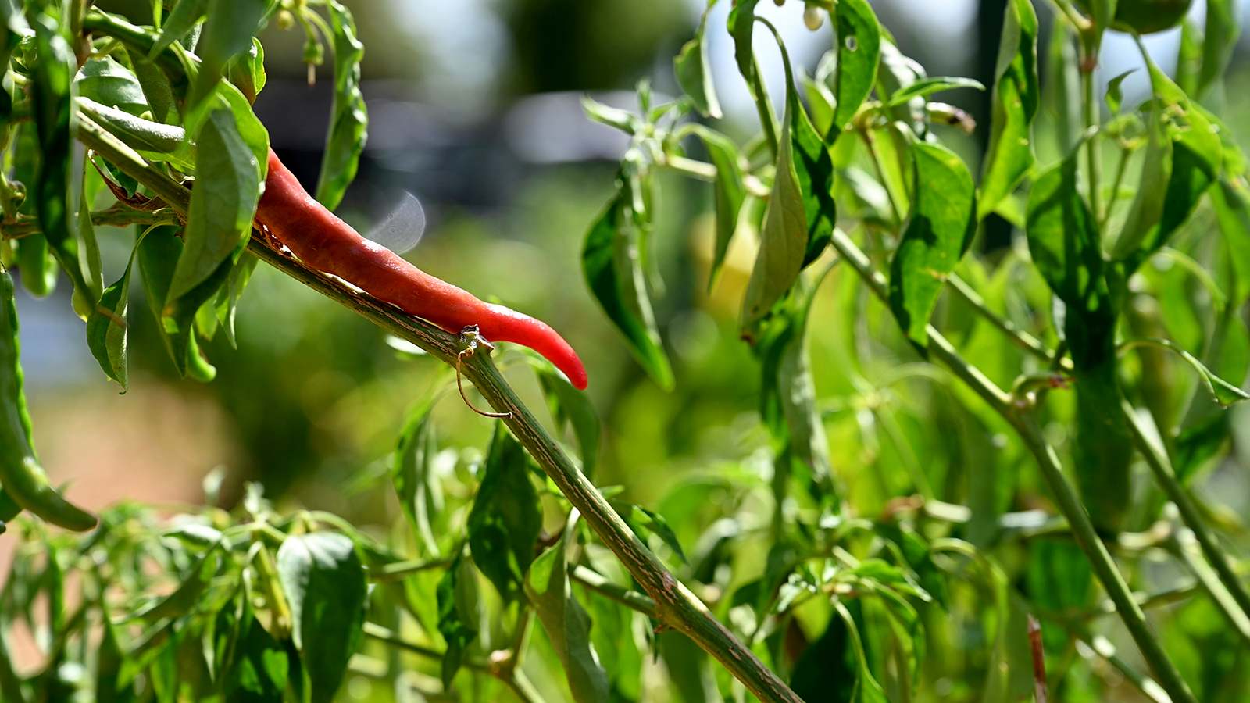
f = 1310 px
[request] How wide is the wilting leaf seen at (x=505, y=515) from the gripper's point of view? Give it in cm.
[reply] around 2.3 cm
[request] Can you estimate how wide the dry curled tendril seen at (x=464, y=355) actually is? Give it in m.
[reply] around 0.011 m
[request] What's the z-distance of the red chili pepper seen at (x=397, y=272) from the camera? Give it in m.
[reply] around 0.346 m
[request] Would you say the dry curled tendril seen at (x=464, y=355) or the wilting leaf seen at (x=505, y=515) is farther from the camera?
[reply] the wilting leaf
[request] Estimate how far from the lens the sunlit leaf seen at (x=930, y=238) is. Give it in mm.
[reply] around 413 mm
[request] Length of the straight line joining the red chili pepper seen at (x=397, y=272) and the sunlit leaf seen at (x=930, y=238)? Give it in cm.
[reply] around 17.1 cm
